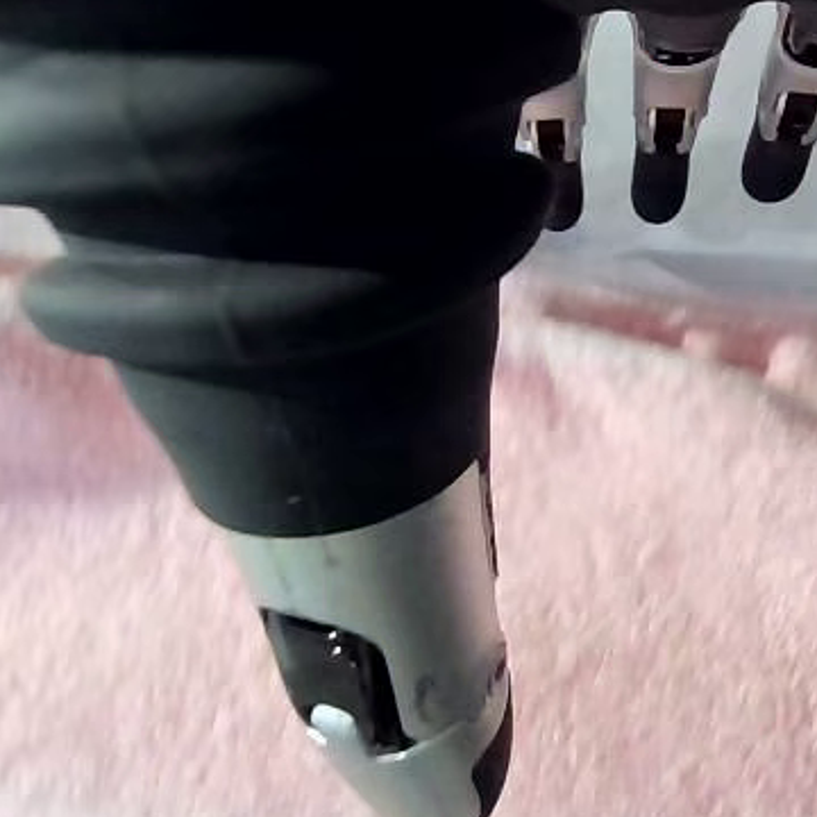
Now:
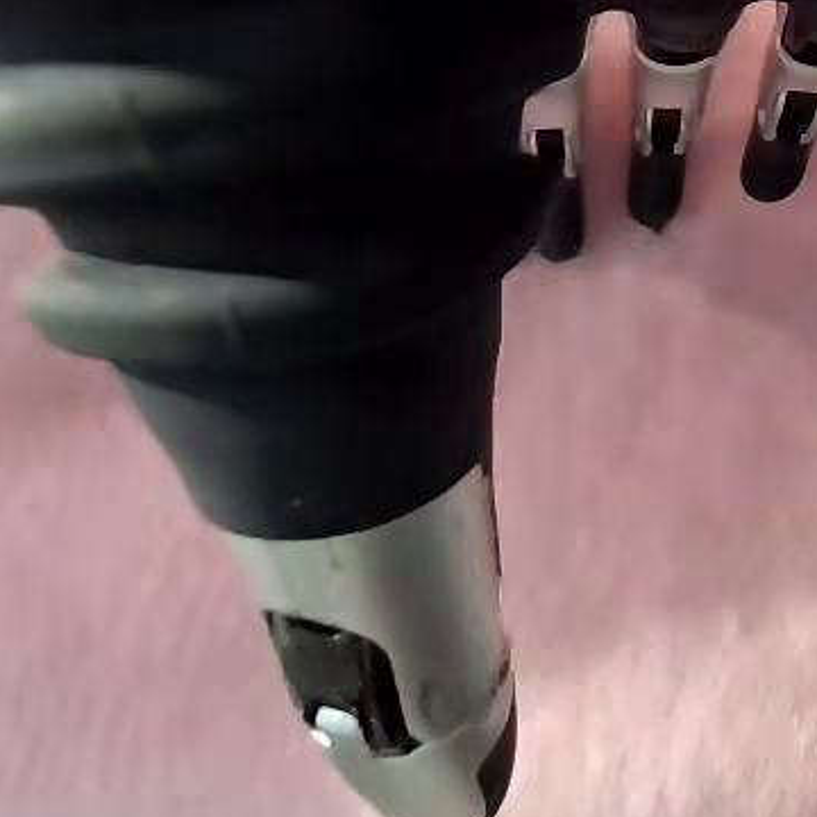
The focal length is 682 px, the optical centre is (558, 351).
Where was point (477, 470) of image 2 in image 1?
on the gripper
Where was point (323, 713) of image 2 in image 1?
on the gripper
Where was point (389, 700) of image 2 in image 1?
on the gripper
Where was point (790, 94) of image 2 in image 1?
on the gripper
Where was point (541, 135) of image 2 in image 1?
on the gripper
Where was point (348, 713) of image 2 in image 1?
on the gripper
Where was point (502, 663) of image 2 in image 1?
on the gripper
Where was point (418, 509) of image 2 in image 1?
on the gripper
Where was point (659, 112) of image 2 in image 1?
on the gripper
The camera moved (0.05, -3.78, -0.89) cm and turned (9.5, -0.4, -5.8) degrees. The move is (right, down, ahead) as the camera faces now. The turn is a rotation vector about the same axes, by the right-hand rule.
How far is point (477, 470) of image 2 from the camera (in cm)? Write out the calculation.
In image 1: it moves with the camera, so can't triangulate
Depth by eye ≈ 6.6 cm
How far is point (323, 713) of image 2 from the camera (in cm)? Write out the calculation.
In image 1: it moves with the camera, so can't triangulate
Depth by eye ≈ 6.8 cm
